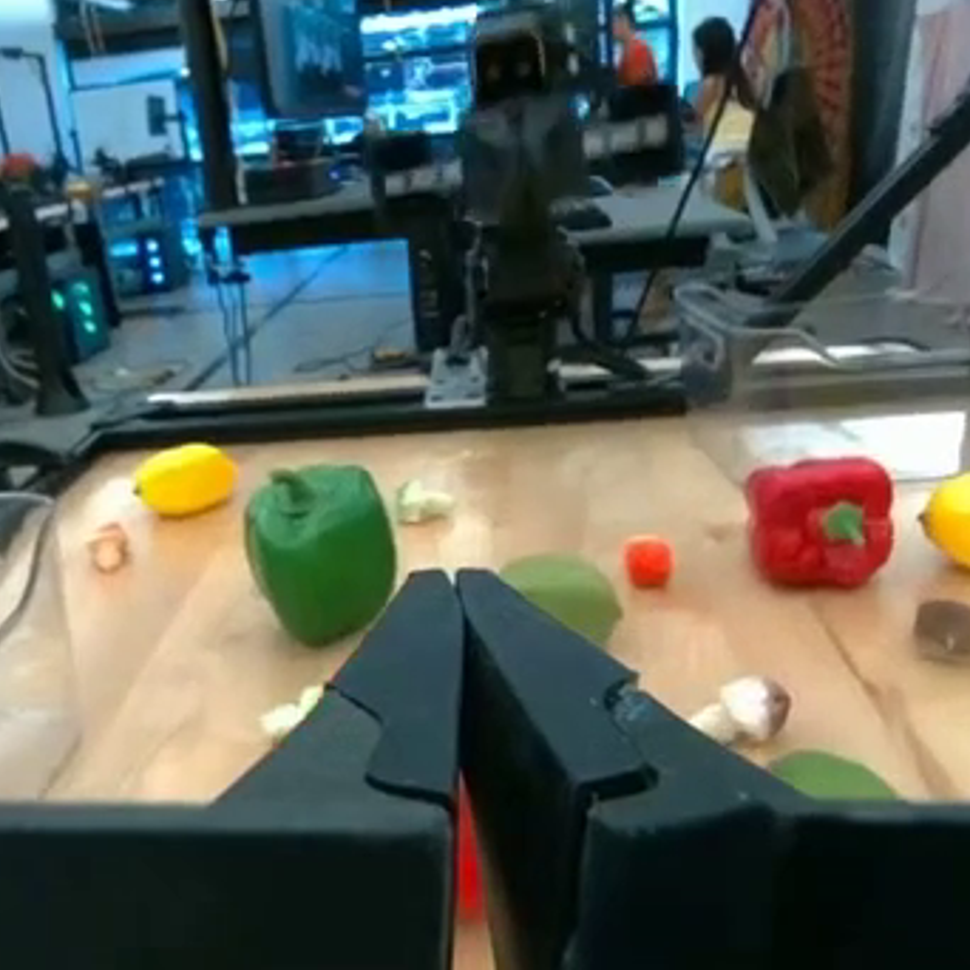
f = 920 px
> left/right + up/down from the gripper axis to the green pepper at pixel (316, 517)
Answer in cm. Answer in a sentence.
Move 3.7 centimeters to the left and 11.8 centimeters down.
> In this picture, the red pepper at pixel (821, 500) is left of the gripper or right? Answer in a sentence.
For the red pepper at pixel (821, 500), it's right.
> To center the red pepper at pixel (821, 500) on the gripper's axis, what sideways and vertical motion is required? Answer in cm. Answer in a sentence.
To line the gripper up with the red pepper at pixel (821, 500) in its own frame, it should move 21.2 centimeters to the right and 11.4 centimeters down.
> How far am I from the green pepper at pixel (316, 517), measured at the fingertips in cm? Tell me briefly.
33.6 centimeters, roughly.
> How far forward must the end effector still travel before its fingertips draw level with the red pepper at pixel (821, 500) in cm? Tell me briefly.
Still 32.4 centimeters.
